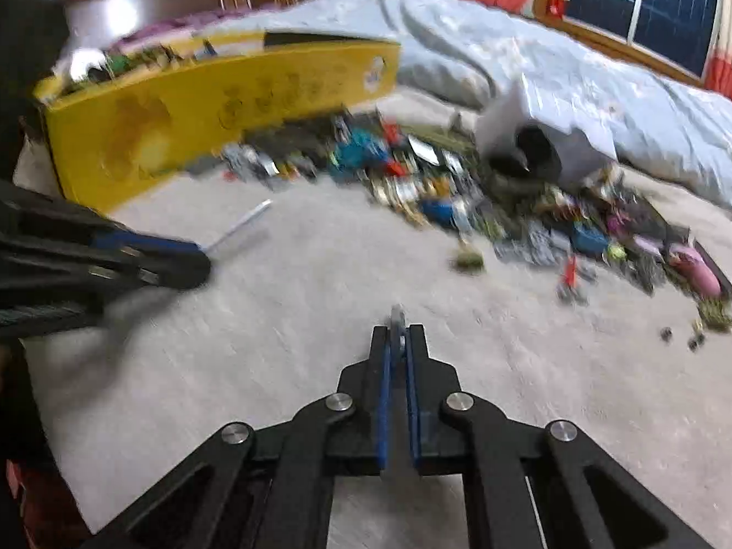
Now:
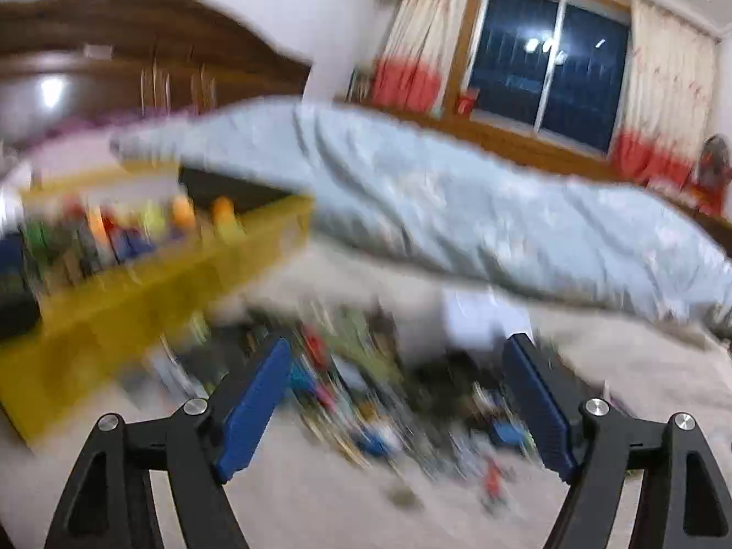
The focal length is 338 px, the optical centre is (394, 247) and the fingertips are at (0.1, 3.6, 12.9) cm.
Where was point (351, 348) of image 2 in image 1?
[427, 135]
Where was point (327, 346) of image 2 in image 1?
[404, 132]
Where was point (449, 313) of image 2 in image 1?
[526, 93]
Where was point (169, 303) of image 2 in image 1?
[247, 96]
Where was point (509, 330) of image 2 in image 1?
[593, 136]
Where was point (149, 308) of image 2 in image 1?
[227, 96]
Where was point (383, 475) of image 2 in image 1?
[449, 243]
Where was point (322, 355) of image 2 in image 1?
[398, 139]
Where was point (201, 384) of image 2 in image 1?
[270, 158]
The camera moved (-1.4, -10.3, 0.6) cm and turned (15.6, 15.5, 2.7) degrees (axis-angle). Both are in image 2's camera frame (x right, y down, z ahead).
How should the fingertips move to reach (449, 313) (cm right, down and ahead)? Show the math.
Same point in image 1: (526, 93)
Lens distortion: too large to triangulate
Depth by eye ≈ 26.2 cm
Right of the camera ≈ 4.3 cm
Down from the camera ≈ 5.3 cm
Offset = (right, down, depth) - fingertips = (4.3, 5.3, 26.2) - (0.1, 3.6, 12.9) = (4.2, 1.7, 13.3) cm
Between the fingers? no
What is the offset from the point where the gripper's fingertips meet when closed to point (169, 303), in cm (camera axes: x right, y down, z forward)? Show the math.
Same point in image 1: (247, 96)
Lens distortion: too large to triangulate
Depth by eye ≈ 23.0 cm
Right of the camera ≈ -18.6 cm
Down from the camera ≈ 4.6 cm
Offset = (right, down, depth) - fingertips = (-18.6, 4.6, 23.0) - (0.1, 3.6, 12.9) = (-18.7, 1.0, 10.1) cm
Between the fingers? no
